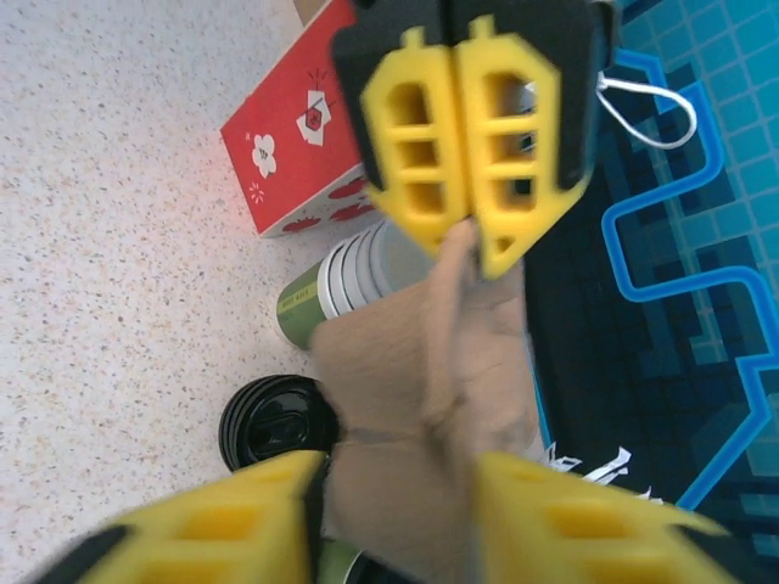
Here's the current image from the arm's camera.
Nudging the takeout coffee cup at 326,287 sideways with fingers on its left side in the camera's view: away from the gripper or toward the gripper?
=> toward the gripper
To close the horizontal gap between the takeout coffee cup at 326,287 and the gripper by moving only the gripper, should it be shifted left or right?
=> left
